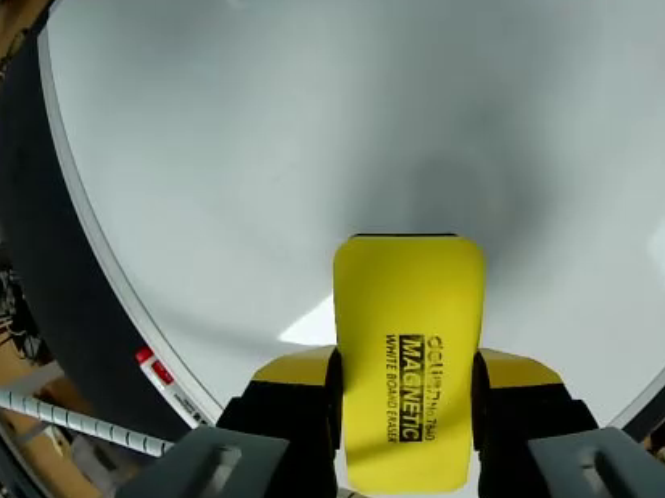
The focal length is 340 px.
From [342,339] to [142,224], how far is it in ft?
0.480

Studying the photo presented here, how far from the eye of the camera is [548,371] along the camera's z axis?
8.3 centimetres

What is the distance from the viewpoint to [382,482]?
0.368 feet

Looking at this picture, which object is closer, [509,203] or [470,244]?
[470,244]

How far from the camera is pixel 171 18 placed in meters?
0.167

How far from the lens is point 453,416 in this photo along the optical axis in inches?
4.07

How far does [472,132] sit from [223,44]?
5.81 inches

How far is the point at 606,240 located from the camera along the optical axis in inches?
5.54

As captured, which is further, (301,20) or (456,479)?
(301,20)

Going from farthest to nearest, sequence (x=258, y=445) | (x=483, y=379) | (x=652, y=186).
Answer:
1. (x=652, y=186)
2. (x=483, y=379)
3. (x=258, y=445)

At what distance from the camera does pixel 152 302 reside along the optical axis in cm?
19.0

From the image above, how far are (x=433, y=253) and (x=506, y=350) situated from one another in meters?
0.097

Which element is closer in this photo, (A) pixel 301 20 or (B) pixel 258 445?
(B) pixel 258 445

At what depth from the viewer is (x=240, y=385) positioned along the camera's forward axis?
0.187 metres

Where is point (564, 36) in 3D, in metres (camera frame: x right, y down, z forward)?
(0.124, -0.118, 0.128)

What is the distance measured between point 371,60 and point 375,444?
17.0cm

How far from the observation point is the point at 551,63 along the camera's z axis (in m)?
0.132

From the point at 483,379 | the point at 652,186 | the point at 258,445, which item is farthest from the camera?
the point at 652,186

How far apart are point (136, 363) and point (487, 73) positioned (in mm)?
278

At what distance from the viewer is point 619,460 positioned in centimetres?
4.1

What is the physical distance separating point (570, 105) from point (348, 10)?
13.1 centimetres

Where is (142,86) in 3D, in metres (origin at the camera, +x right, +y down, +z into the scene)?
(-0.128, -0.095, 0.175)

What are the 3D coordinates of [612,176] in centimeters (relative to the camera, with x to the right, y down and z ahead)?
(15.0, -3.6, 13.5)
